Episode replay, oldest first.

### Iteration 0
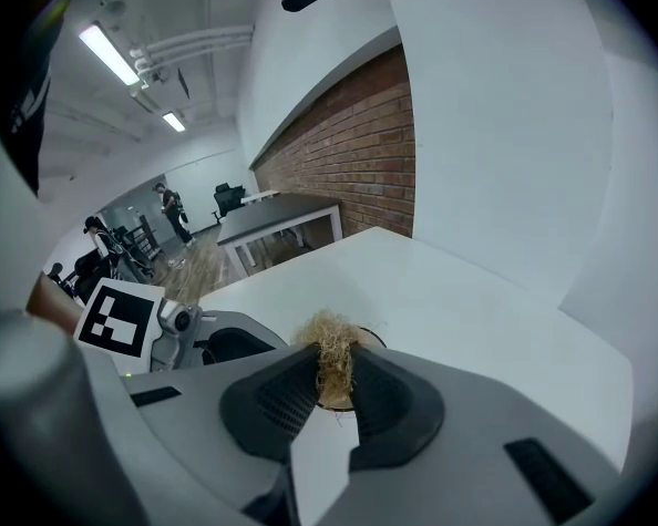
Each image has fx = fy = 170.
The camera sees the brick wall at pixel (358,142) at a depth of 71 cm.

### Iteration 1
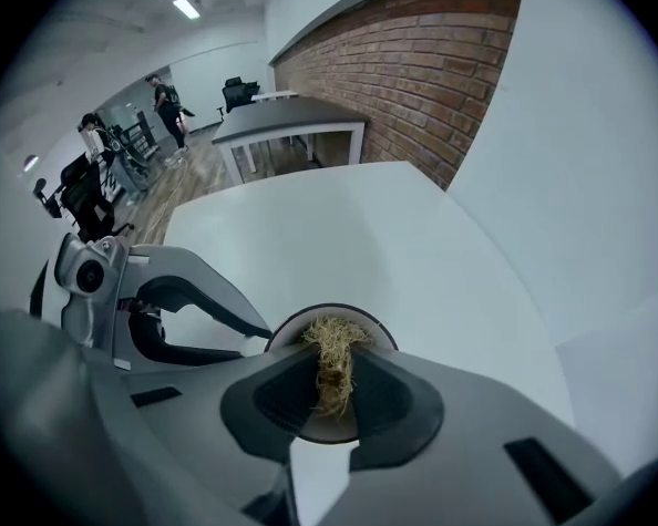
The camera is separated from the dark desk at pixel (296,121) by 64 cm.
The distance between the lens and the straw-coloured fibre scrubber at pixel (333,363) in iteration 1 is 10 cm.
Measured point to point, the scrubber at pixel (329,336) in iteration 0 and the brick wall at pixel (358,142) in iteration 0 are 90 cm apart.
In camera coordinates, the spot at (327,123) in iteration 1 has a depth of 68 cm.
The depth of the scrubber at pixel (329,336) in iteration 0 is 10 cm.
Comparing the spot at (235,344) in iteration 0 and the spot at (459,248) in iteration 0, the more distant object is the spot at (459,248) in iteration 0.
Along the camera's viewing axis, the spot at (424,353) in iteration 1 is 16 cm out.
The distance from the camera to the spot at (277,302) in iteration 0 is 33 cm.
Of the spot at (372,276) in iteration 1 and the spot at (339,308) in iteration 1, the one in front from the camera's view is the spot at (339,308) in iteration 1.
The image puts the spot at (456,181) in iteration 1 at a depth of 29 cm.
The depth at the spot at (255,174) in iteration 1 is 164 cm.
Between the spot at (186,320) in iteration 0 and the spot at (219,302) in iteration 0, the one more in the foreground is the spot at (186,320) in iteration 0.
